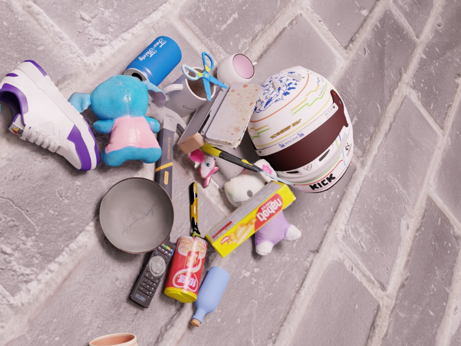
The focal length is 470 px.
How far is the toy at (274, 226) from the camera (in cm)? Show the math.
Edge pixels: (253, 163), (293, 240)
Real size parallel to the image plane ≈ 20.5 cm
Apparent size = sqrt((293 - 253)^2 + (240 - 163)^2) = 87 px
Distance from the camera = focal length * real size / apparent size = 470 * 20.5 / 87 = 110.7 cm
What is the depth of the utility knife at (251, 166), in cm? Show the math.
Edge pixels: (201, 147), (291, 183)
Real size parallel to the image plane ≈ 22.2 cm
Apparent size = sqrt((291 - 201)^2 + (183 - 147)^2) = 97 px
Distance from the camera = focal length * real size / apparent size = 470 * 22.2 / 97 = 107.6 cm
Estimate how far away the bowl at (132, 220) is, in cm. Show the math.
Edge pixels: (136, 177), (136, 253)
Real size parallel to the image plane ≈ 15.2 cm
Apparent size = 253 - 177 = 76 px
Distance from the camera = focal length * real size / apparent size = 470 * 15.2 / 76 = 94.0 cm
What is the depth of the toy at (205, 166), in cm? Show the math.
Edge pixels: (191, 152), (208, 185)
Real size parallel to the image plane ≈ 8.6 cm
Apparent size = sqrt((208 - 191)^2 + (185 - 152)^2) = 37 px
Distance from the camera = focal length * real size / apparent size = 470 * 8.6 / 37 = 109.2 cm
